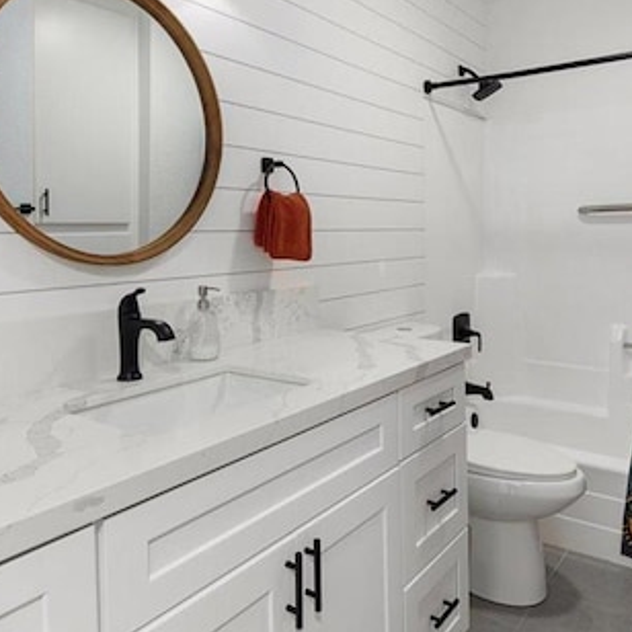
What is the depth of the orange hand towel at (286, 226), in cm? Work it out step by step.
Endpoints: (282, 192), (282, 260)
Real size ≈ 20.6 cm
Size in pixels = 260 - 192 = 68 px
Focal length ≈ 610 px
Depth = focal length × real size / size in pixels = 610 × 20.6 / 68 = 184.8 cm
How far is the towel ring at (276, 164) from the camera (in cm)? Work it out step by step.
Endpoints: (261, 175), (296, 175)
Real size ≈ 11.1 cm
Size in pixels = 296 - 261 = 35 px
Depth = focal length × real size / size in pixels = 610 × 11.1 / 35 = 193.5 cm
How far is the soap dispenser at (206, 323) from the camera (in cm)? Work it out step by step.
Endpoints: (204, 284), (203, 361)
Real size ≈ 20.6 cm
Size in pixels = √((204 - 203)² + (361 - 284)²) = 77 px
Depth = focal length × real size / size in pixels = 610 × 20.6 / 77 = 163.2 cm
